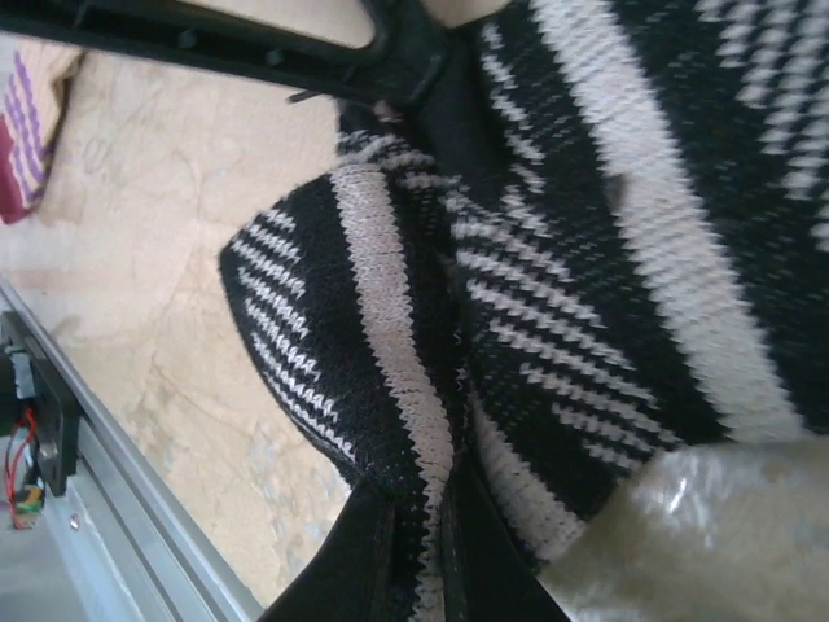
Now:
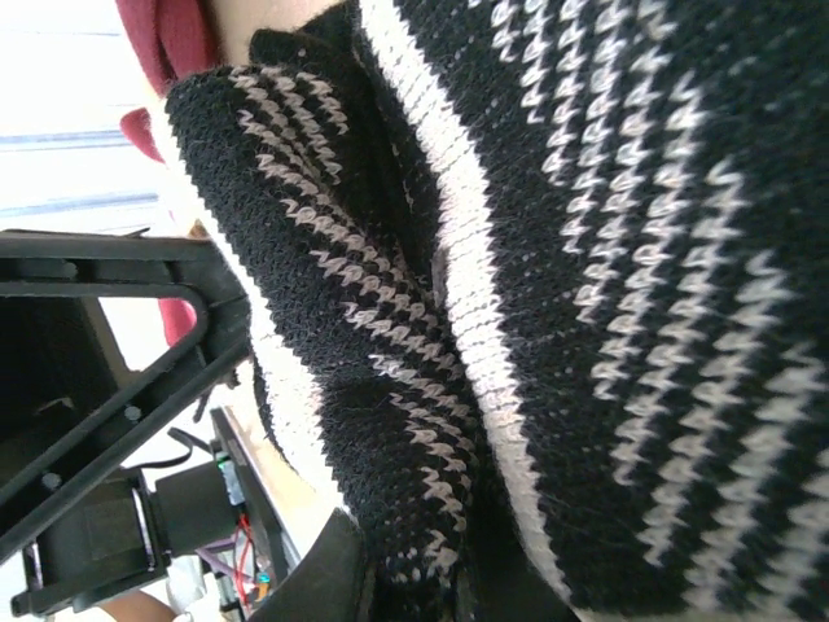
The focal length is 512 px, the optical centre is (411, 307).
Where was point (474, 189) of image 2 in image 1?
moved
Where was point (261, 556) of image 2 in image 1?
[44, 449]
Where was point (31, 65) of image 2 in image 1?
out of view
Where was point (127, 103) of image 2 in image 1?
out of view
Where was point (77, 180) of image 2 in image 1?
out of view
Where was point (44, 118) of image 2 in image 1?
out of view
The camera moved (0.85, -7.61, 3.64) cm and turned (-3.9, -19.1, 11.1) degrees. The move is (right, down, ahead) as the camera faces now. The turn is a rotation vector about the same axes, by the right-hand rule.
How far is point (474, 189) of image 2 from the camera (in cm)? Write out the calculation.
In image 1: it moved, so can't triangulate
Depth by eye: about 6.4 cm
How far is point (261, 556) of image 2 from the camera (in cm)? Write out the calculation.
In image 1: (44, 449)
Lens distortion: small
Without the rotation = (44, 449) rotated by (3.9, 19.1, -11.1) degrees = (286, 436)
Parallax in y = 436 - 556 = -120 px
Pixels from centre = 436 - 307 = 129 px
Depth = (focal length * move down - pixels from centre * move ahead) / parallax = (512 * (-7.61) - 129 * 3.64) / (-120) = (-3896.32 - 469.56) / (-120) = -4365.88 / (-120) = 36.4 cm
